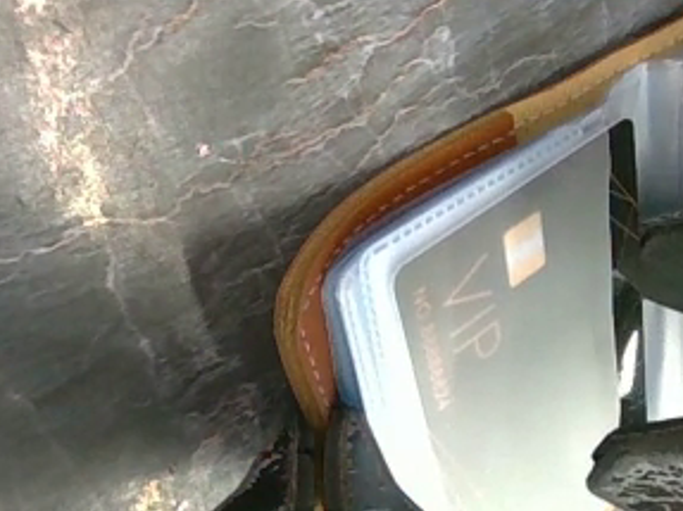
Prompt: I need the actual distance from the spot at pixel (8, 10) to the spot at pixel (467, 234), not the on-screen one.
Response: 7.3cm

Prompt: Work out how far the spot at pixel (272, 79) is from the camera's viewpoint.
Response: 12.8cm

Prompt: Are the camera and the spot at pixel (467, 234) separated by more than 8.9cm? Write 1 for yes and 0 for no.
Response: 1

Prompt: What depth would a depth sensor at the camera report for the spot at pixel (534, 160)?
Response: 15.2cm

Prompt: Between the spot at pixel (562, 60) and the spot at pixel (8, 10), which is further from where the shot was taken?
Response: the spot at pixel (562, 60)

Prompt: depth from camera for the spot at pixel (189, 464)
Response: 14.1cm

